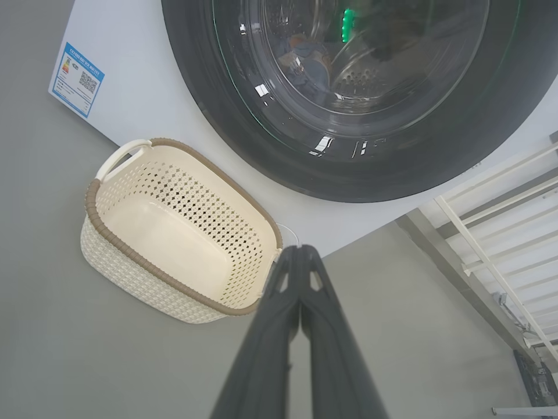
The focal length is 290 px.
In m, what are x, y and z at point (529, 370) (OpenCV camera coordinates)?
(1.698, 1.099, 1.729)

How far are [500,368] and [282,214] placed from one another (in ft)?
5.611

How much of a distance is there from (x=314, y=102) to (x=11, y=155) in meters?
0.465

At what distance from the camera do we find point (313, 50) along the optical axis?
395 millimetres

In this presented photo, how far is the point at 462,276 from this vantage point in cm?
147.9

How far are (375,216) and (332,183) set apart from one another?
135 millimetres

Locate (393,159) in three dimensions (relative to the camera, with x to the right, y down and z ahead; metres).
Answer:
(0.171, -0.074, 0.406)

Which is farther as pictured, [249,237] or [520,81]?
[249,237]

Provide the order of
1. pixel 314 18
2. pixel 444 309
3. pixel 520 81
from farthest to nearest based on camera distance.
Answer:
pixel 444 309 > pixel 314 18 > pixel 520 81

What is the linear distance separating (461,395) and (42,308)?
1.299m

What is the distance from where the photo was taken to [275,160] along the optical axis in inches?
17.32

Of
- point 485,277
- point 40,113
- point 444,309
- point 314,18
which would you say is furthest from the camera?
point 485,277

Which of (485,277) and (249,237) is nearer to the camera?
(249,237)

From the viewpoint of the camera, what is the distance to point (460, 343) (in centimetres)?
121.9

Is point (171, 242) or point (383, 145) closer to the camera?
point (383, 145)

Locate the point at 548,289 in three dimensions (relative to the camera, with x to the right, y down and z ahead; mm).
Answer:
(1613, 483, 1516)

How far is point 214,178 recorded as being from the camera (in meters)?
0.538

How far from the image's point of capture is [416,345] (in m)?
0.948

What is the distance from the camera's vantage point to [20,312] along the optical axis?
372mm

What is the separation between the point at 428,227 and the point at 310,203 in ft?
4.070

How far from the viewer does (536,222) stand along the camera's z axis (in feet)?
4.296

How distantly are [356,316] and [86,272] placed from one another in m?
0.656

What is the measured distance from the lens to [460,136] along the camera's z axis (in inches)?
13.95
